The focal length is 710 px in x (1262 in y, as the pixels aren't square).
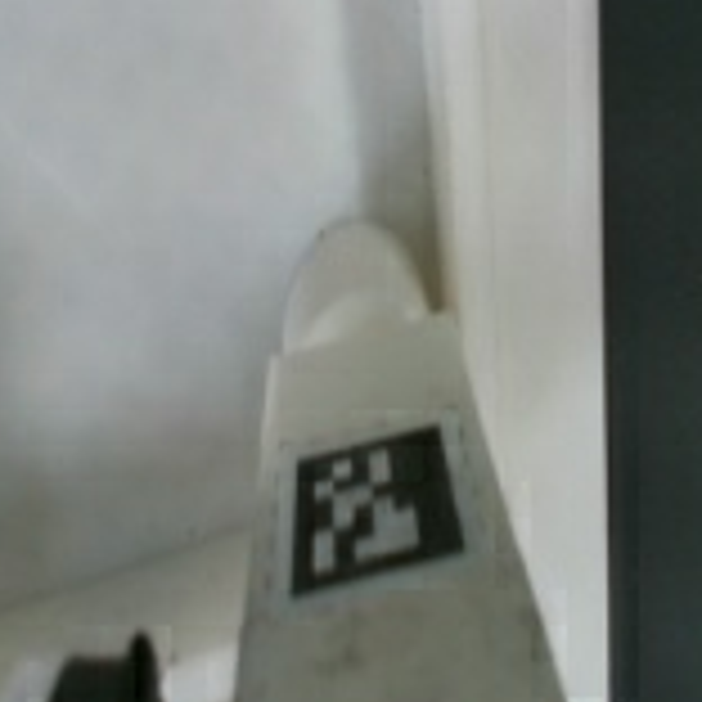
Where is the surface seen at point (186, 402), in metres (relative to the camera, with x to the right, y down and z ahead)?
(-0.035, 0.006, 0.156)

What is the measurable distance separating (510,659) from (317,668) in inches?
0.75

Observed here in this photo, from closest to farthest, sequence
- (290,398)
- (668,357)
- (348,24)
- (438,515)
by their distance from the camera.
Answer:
(438,515), (290,398), (348,24), (668,357)

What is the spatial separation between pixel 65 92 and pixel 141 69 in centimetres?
1.5

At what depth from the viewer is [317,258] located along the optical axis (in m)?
0.147

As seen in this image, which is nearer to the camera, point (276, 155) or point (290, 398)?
point (290, 398)

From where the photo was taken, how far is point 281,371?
0.384 feet

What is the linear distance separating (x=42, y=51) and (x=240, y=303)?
46mm

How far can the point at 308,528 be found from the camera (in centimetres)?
8.8

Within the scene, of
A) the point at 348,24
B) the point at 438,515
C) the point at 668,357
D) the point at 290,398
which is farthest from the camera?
the point at 668,357

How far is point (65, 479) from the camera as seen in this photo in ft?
0.517

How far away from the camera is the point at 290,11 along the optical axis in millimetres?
142

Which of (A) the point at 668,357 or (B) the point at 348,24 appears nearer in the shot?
(B) the point at 348,24

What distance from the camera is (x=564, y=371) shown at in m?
0.134

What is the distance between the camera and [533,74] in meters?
0.122

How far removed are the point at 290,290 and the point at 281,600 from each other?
3.06 inches

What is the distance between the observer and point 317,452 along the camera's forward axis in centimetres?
9.9

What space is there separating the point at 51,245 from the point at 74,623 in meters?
0.045

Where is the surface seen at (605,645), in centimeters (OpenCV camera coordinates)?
(5.4, 3.5, 14.9)

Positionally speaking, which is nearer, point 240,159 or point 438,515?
point 438,515

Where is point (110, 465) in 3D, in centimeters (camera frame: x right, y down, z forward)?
(-5.2, 1.4, 15.8)

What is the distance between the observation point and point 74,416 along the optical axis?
15.5 cm

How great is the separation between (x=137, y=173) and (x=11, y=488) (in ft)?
0.158
